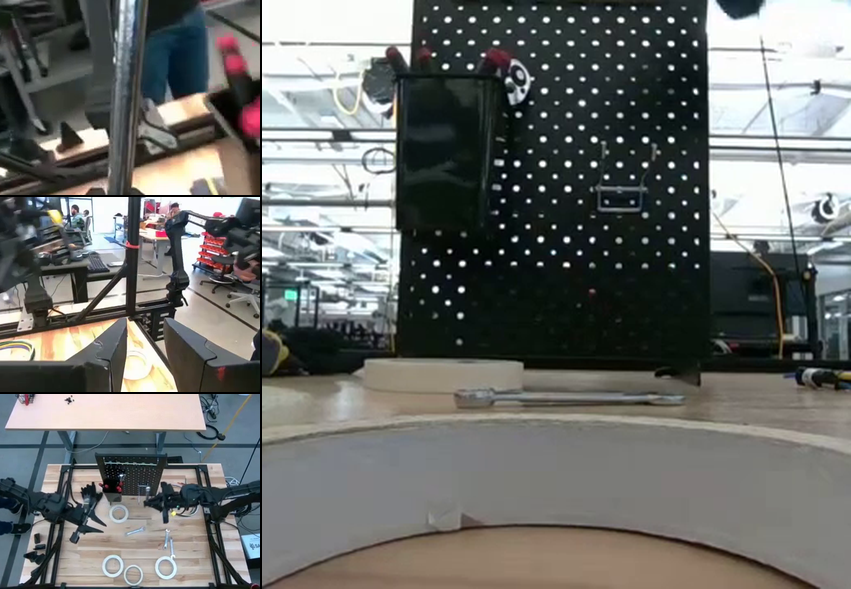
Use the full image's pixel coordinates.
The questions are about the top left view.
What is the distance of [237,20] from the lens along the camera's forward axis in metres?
3.551

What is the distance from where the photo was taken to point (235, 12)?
373.3 centimetres

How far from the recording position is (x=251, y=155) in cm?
25.3

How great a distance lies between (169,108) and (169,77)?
1.341 feet

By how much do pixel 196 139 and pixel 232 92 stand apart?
1.287 feet

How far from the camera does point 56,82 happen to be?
2.561 m

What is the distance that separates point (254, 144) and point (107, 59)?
0.408 m

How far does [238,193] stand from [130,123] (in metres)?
0.254

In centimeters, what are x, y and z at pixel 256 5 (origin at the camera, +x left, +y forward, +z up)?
(-111.6, 368.9, 82.1)

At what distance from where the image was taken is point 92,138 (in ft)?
2.549

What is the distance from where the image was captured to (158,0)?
106.8 centimetres

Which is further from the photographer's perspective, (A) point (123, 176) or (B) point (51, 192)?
(B) point (51, 192)

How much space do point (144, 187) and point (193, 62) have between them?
0.657 m

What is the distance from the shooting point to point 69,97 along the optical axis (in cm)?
264.3

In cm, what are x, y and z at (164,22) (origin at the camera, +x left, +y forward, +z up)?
(-8.9, 110.0, 20.6)

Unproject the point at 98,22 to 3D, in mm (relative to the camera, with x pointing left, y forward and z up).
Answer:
(56, 637, 123)

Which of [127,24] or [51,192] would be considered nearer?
[127,24]

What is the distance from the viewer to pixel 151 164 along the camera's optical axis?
2.194 ft

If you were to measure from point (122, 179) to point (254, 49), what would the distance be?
303.3cm

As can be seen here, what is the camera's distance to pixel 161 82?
3.839ft
